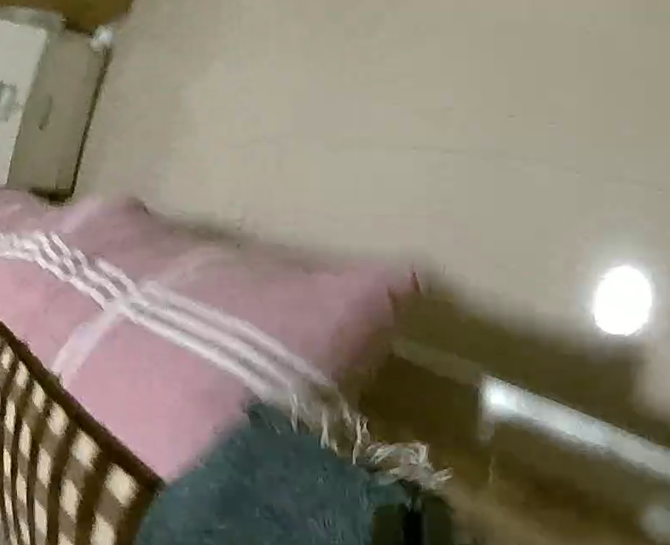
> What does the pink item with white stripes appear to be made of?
It appears to be made of woven fabric.
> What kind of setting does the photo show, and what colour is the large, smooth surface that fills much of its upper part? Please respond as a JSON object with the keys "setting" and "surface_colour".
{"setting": "indoor room", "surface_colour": "beige"}
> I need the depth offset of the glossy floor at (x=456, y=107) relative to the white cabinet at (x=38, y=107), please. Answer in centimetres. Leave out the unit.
-75.6
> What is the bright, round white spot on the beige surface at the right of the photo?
A reflection of a light
